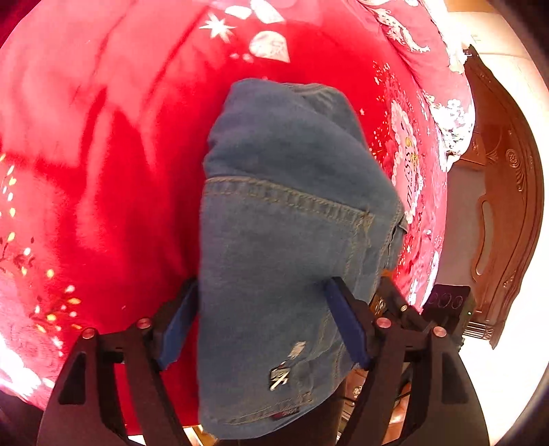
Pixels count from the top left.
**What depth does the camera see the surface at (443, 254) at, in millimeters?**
741 mm

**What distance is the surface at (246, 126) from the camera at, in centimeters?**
8.9 cm

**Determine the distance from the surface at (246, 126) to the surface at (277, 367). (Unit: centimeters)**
14.1 cm

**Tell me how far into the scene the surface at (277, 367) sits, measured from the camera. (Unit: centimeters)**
11.5 cm

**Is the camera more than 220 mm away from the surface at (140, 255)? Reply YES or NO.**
NO

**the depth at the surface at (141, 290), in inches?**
3.6 in

